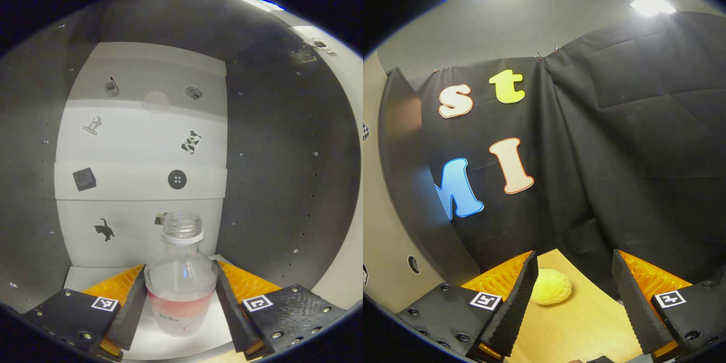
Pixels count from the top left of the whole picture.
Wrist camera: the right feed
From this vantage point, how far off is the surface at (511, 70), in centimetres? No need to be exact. 87 cm
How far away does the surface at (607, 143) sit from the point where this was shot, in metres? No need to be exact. 0.69 m
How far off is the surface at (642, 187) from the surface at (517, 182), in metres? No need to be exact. 0.59 m
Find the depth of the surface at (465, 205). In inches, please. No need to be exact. 29 in
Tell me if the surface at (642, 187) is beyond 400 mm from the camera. Yes
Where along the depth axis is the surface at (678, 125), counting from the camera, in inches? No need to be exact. 18 in
